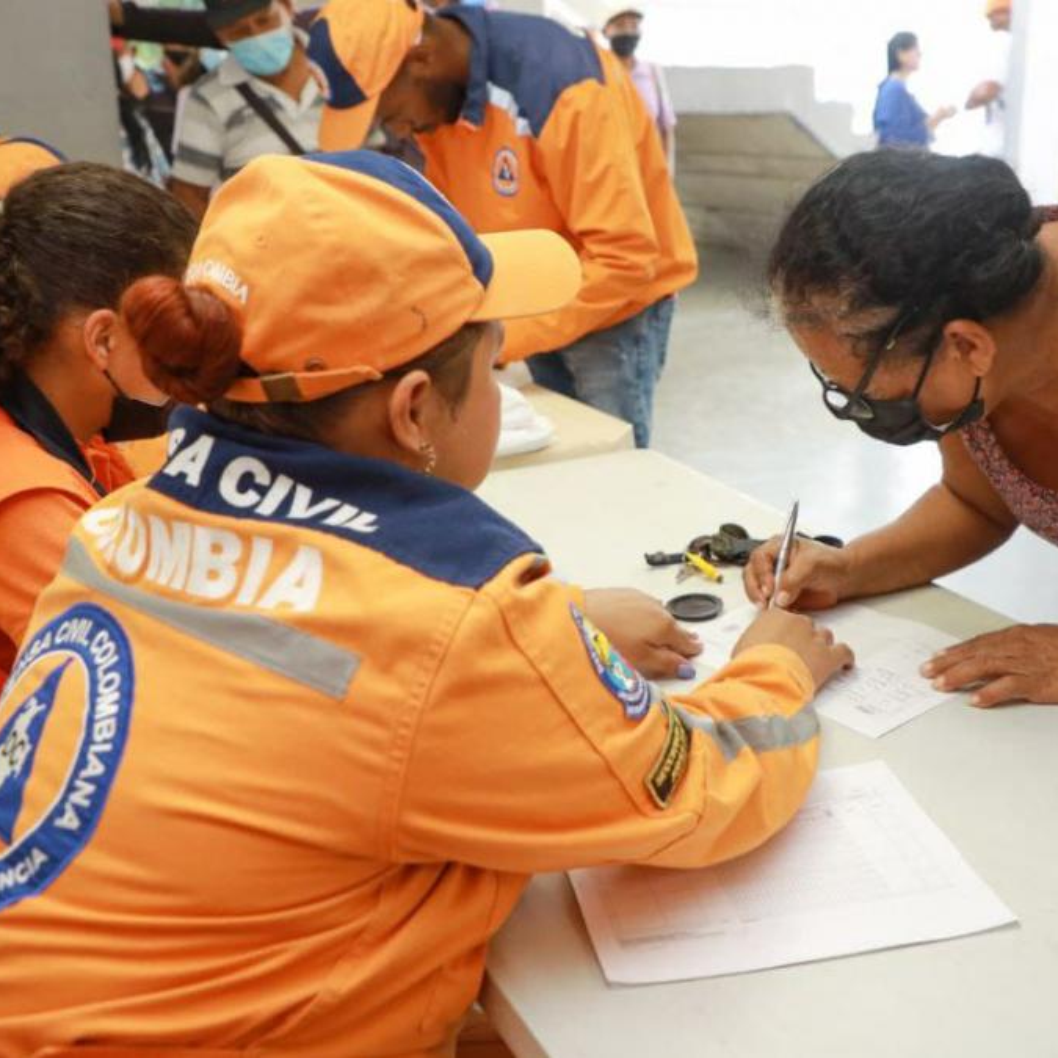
How far does the orange baseball cap near 358,271 extend at its longest? Report lengths in meters. Digits only.
Answer: 0.246
Given the black face mask near 897,409 and the orange baseball cap near 358,271, return the one closer to the camera.
Answer: orange baseball cap
At what distance from the camera does the white paper form near 792,892 appear? Report lengths in meters. Digits only.
Answer: 1.057
Is the orange baseball cap near 358,271's width bigger than 0.31 meters? Answer yes or no.
Answer: no
